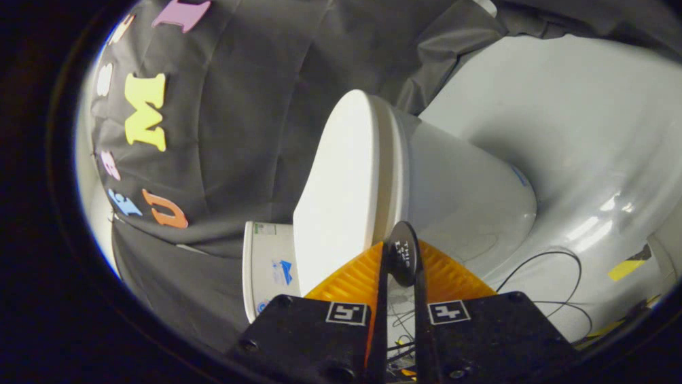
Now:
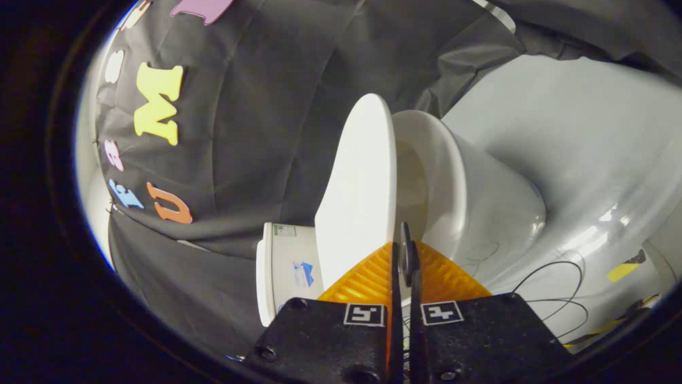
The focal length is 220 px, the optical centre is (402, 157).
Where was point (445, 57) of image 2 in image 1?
[424, 45]
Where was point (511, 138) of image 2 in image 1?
[494, 125]
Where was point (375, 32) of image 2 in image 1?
[349, 25]
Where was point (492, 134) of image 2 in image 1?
[475, 122]
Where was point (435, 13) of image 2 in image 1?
[409, 1]
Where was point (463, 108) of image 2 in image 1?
[447, 96]
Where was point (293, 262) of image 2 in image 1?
[272, 260]
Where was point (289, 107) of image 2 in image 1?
[269, 106]
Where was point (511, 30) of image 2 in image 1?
[491, 13]
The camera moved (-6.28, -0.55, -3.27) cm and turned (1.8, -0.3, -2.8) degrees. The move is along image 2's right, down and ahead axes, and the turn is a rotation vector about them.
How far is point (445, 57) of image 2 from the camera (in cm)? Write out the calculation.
Same point in image 1: (424, 45)
Lens distortion: too large to triangulate
Depth by eye ≈ 83.9 cm
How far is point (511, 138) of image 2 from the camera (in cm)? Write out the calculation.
Same point in image 1: (494, 125)
Lens distortion: too large to triangulate
Depth by eye ≈ 60.7 cm
